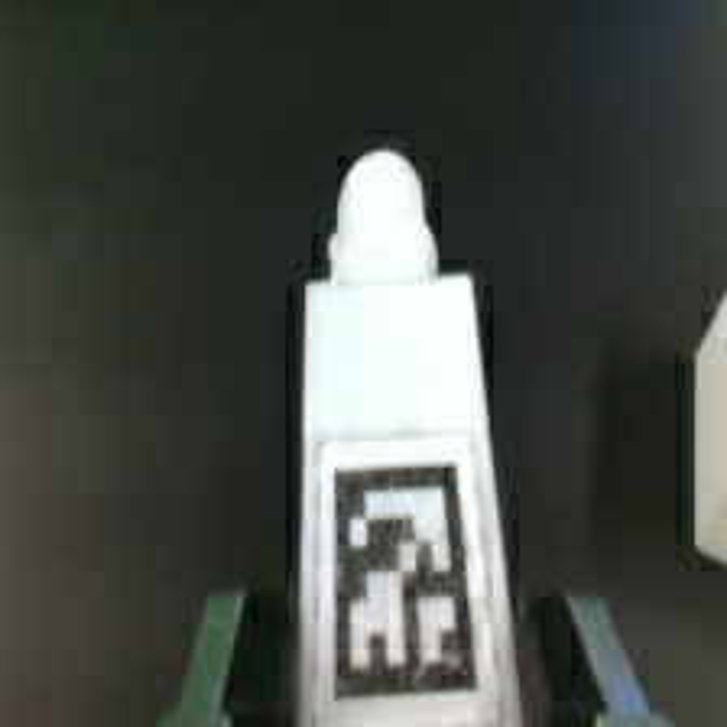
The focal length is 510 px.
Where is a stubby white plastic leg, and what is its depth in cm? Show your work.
Position in the image: (404, 602)
Edges: (306, 439), (488, 439)
Size in the image = 488 - 306 = 182 px
Actual size ≈ 2.9 cm
Depth = focal length × actual size / size in the image = 510 × 2.9 / 182 = 8.1 cm
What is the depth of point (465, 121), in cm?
15.5
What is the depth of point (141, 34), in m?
0.17
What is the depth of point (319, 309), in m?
0.08
